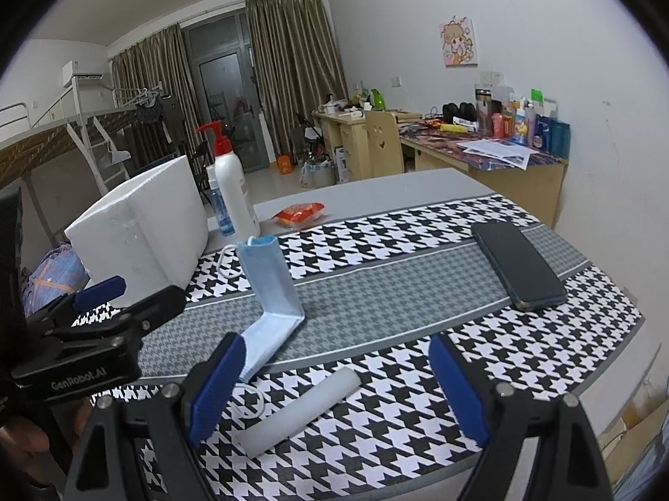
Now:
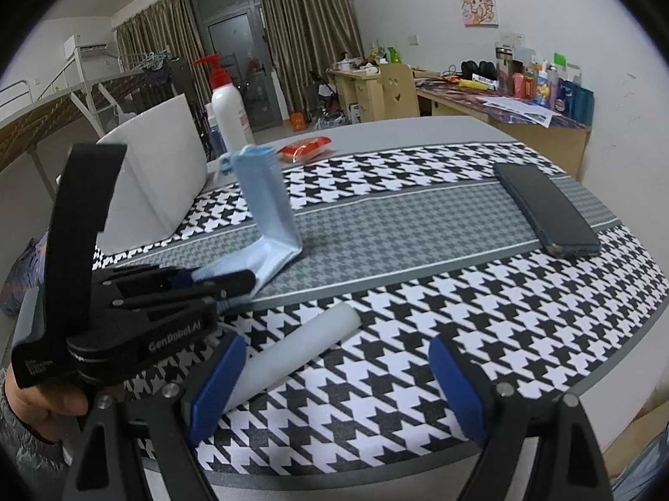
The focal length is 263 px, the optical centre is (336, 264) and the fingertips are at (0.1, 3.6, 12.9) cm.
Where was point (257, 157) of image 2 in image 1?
[264, 247]
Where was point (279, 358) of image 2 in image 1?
[297, 412]
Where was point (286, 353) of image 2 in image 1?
[303, 407]
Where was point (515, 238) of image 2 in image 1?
[488, 298]
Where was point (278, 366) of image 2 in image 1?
[297, 418]
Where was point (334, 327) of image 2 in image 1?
[340, 386]
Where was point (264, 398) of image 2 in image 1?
[287, 443]
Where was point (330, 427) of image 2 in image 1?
[342, 461]
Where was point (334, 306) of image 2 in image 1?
[338, 370]
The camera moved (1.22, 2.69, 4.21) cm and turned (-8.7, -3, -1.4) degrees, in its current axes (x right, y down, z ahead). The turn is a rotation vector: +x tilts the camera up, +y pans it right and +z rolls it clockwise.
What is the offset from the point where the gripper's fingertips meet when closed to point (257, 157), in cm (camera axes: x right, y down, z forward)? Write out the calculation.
Same point in image 1: (264, 247)
Lens distortion: too large to triangulate
Depth by eye ≈ 16.2 cm
Right of the camera ≈ -5.4 cm
Down from the camera ≈ -7.3 cm
Offset = (right, down, depth) − fingertips = (-5.4, -7.3, 16.2) − (0.1, 3.6, 12.9) = (-5.5, -10.9, 3.3) cm
Between the fingers? no
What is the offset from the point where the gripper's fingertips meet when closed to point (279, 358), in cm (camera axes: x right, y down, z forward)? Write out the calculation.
Same point in image 1: (297, 412)
Lens distortion: large, but it has little effect on this depth
Without the rotation = (297, 412) rotated by (8.7, 3, 1.4) degrees = (310, 362)
Shift in x = 310 − 279 = 31 px
Pixels from centre = 310 − 336 = -26 px
Depth = (focal length × move right − pixels from centre × move ahead) / shift = (263 × 1.22 − (-26) × 4.21) / 31 = (320.86 − (-109.46)) / 31 = 430.32 / 31 = 13.9 cm
Right of the camera ≈ -3.2 cm
Down from the camera ≈ 5.3 cm
Offset = (right, down, depth) − fingertips = (-3.2, 5.3, 13.9) − (0.1, 3.6, 12.9) = (-3.3, 1.7, 1.0) cm
Between the fingers? no
